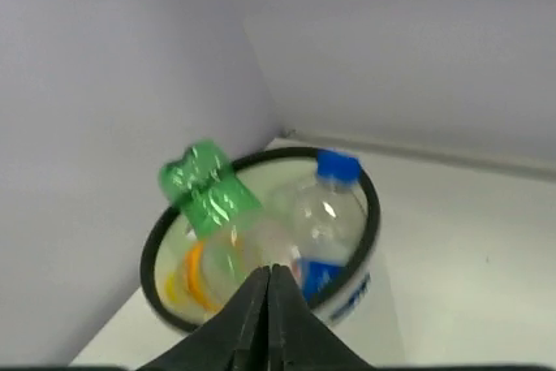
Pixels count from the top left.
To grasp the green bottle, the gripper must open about 2 inches.
